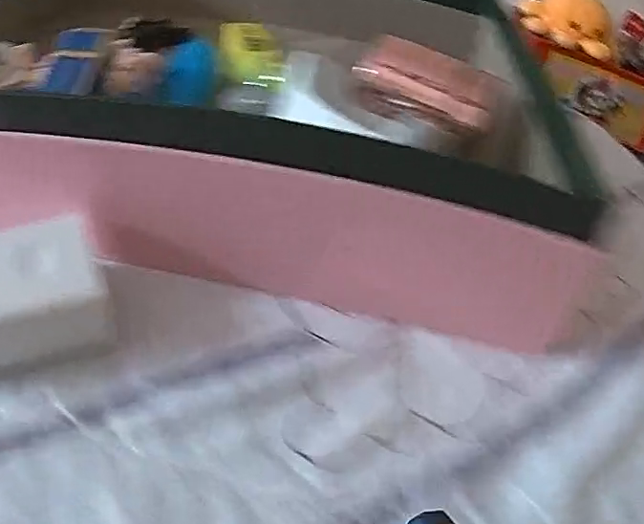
Between the pink box at (x=256, y=229) and the orange plush at (x=567, y=13), which is at greater depth?
=> orange plush
Depth to the white charger block at (x=18, y=295), please. Give it in centimeters. Just the number.
=> 14.0
the depth at the surface at (x=10, y=371)? Give it in centimeters. Just the number.
=> 14.3
distance camera the surface at (x=332, y=262)
Give it in centimeters. Just the number.
=> 17.3
the camera and the surface at (x=486, y=452) less than 7 cm apart? Reply YES or NO.
=> NO
In terms of depth, which comes first from the camera: the surface at (x=317, y=364) or the surface at (x=249, y=95)?
=> surface at (x=317, y=364)
